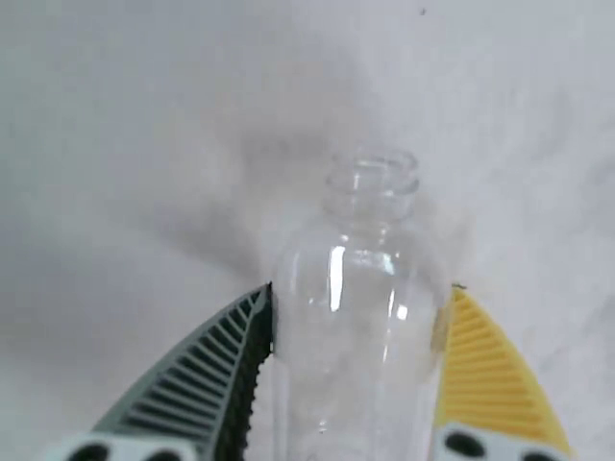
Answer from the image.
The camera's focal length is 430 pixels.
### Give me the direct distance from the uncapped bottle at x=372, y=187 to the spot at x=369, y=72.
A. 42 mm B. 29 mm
B

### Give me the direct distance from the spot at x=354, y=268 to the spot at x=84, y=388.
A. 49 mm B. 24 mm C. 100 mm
C

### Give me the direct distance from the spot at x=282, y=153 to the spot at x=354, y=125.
20 mm

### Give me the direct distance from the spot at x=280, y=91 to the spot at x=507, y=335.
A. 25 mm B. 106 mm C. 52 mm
B

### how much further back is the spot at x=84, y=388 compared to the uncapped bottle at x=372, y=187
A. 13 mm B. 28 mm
B

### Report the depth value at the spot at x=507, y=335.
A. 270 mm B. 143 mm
B

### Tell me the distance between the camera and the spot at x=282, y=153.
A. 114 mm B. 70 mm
A

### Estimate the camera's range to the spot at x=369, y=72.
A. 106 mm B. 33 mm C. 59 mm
A

